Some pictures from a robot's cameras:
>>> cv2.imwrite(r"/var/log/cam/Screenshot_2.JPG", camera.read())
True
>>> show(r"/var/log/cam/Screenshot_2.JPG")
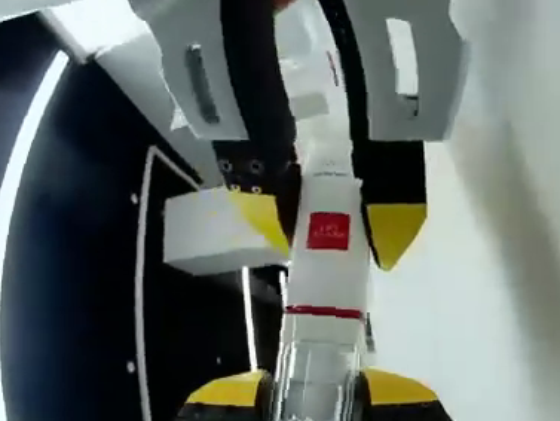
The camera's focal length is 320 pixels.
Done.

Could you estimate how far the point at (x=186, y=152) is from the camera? Around 3.58 metres.
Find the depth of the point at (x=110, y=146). Around 2.67 metres.
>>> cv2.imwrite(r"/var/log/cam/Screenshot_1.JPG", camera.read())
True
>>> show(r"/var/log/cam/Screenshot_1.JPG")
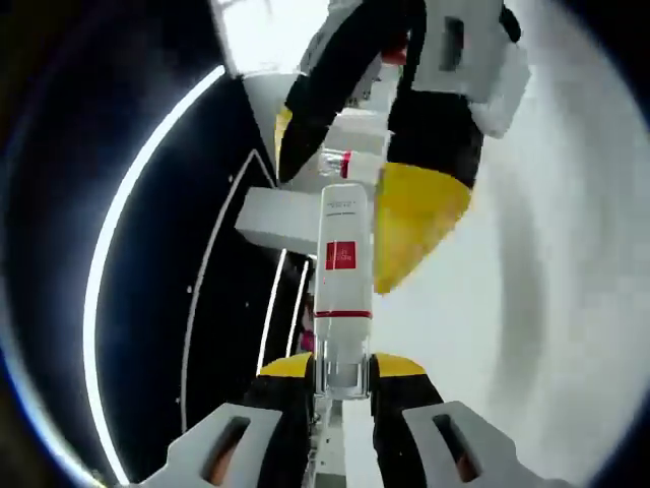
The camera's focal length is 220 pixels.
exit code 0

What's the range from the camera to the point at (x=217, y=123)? Around 2.05 metres.
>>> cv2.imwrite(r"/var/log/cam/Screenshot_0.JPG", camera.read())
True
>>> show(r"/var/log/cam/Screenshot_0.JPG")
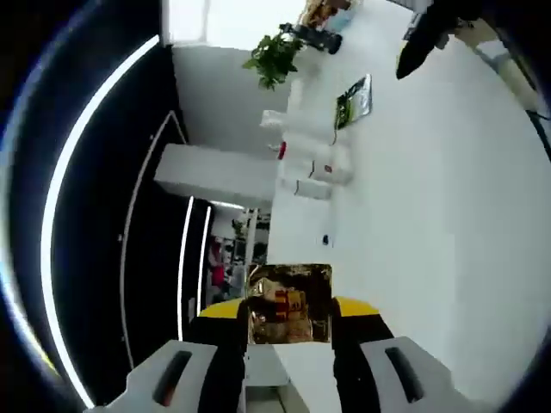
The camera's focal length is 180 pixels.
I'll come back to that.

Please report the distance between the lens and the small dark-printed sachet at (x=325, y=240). Around 0.41 metres.
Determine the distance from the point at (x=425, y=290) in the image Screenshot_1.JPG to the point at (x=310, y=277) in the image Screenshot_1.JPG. Around 5.50 metres.
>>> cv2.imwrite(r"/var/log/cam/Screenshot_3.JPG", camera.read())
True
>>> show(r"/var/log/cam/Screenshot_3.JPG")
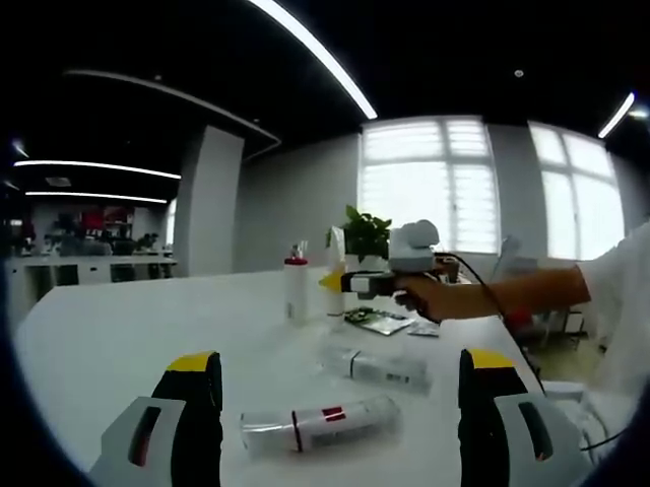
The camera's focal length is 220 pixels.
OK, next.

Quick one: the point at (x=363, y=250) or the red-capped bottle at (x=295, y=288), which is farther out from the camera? The point at (x=363, y=250).
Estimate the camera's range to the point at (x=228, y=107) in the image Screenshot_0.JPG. Around 2.56 metres.
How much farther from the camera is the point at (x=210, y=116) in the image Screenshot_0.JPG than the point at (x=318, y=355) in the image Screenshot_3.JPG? 2.50 metres.
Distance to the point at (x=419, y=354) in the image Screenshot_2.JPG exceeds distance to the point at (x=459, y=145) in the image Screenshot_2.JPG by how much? Around 0.15 metres.
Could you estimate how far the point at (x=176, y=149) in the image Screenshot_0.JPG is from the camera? Around 2.58 metres.
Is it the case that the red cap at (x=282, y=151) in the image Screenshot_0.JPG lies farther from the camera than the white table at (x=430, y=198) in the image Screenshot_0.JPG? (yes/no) Yes.
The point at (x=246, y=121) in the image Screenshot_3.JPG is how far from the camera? Around 2.28 metres.
